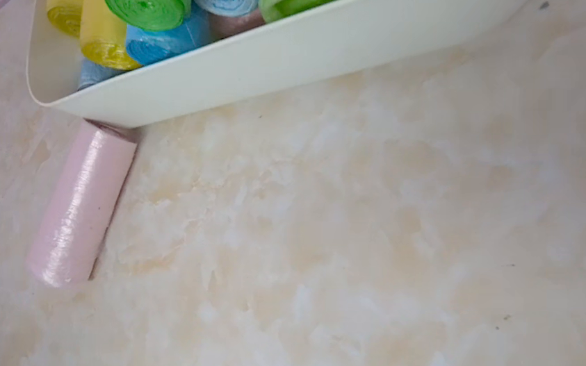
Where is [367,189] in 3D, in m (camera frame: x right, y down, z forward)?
(0.042, 0.005, 0.274)

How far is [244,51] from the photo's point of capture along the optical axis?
25.6cm

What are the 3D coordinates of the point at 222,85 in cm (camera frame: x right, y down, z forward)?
(-4.6, -5.6, 30.1)

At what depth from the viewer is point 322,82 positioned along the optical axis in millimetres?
309

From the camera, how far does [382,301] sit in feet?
0.83

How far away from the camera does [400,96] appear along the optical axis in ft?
0.91

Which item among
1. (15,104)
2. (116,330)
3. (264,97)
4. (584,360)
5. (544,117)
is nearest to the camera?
(584,360)

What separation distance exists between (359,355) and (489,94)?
0.14 m

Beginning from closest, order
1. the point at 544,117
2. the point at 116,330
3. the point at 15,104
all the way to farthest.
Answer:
1. the point at 544,117
2. the point at 116,330
3. the point at 15,104

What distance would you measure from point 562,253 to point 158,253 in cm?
26.5

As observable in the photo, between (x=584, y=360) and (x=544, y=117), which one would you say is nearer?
(x=584, y=360)

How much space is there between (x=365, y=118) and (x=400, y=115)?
21mm

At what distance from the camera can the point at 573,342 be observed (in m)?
0.21

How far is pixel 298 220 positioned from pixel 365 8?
124 millimetres

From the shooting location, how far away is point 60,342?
40.1cm

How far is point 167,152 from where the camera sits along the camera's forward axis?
0.37 m

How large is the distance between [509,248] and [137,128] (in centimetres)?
30.2

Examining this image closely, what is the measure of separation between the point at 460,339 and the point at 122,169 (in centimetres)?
27.4

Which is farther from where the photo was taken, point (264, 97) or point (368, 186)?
point (264, 97)

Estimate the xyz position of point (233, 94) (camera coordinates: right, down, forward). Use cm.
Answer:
(-4.1, -5.3, 31.5)

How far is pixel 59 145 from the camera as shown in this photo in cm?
46.9

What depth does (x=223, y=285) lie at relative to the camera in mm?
313

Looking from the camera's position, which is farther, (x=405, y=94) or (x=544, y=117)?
(x=405, y=94)
